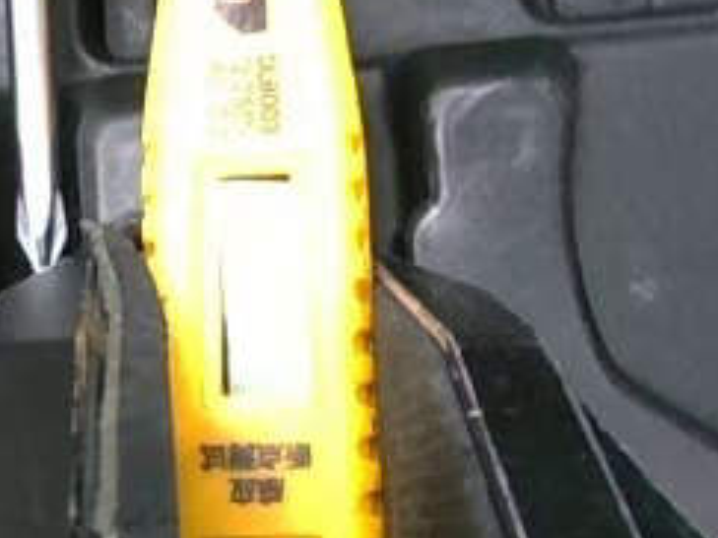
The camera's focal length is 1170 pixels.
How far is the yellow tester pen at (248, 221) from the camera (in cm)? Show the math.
Physical size ≈ 1.8 cm
Edges: (144, 228), (369, 214)
Size in pixels = √((369 − 144)² + (228 − 214)²) = 225 px
Distance from the camera = focal length × physical size / size in pixels = 1170 × 1.8 / 225 = 9.4 cm
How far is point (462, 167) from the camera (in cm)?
10.0
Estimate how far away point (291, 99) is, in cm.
9.4
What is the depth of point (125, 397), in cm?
7.2
